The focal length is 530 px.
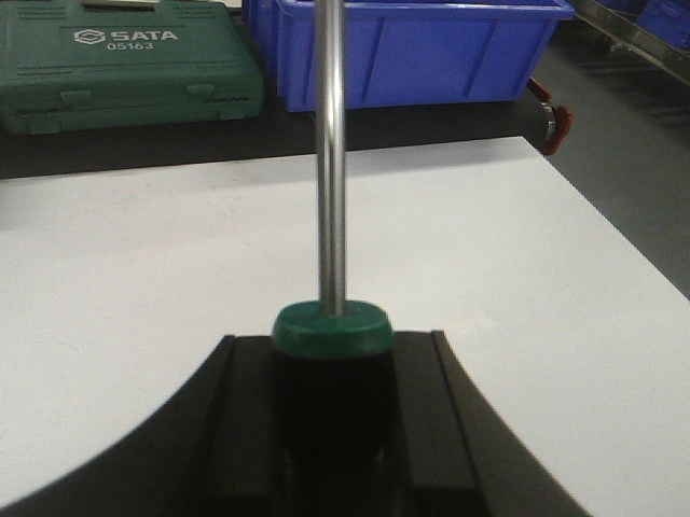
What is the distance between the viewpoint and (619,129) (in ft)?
8.21

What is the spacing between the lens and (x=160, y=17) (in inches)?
32.24

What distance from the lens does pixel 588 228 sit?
2.575 feet

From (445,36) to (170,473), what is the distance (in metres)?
0.83

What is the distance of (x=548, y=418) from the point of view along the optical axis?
543 millimetres

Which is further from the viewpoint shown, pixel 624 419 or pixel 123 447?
pixel 624 419

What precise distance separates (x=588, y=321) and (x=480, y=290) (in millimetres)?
131

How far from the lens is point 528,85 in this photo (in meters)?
1.03

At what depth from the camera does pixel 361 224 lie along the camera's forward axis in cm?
72.0

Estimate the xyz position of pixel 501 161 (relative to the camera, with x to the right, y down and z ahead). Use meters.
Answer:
(0.276, -0.121, 0.880)

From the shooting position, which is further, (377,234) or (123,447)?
(377,234)

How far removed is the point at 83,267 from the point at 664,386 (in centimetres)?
65.7

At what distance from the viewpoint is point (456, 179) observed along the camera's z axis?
0.83 metres

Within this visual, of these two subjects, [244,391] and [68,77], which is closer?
[244,391]

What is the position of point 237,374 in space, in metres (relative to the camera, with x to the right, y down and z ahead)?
(-0.017, 0.025, 0.095)

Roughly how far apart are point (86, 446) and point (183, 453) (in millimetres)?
461

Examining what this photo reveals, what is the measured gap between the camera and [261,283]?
0.62 metres

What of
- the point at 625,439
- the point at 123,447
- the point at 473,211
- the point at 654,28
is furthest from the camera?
the point at 654,28

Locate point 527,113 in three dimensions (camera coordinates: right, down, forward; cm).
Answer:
(34.5, -21.6, 95.7)

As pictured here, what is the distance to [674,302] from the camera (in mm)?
696

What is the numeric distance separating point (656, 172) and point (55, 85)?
235.4 centimetres

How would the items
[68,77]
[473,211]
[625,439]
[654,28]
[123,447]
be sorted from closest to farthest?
[123,447]
[625,439]
[68,77]
[473,211]
[654,28]

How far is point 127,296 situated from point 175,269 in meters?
0.06
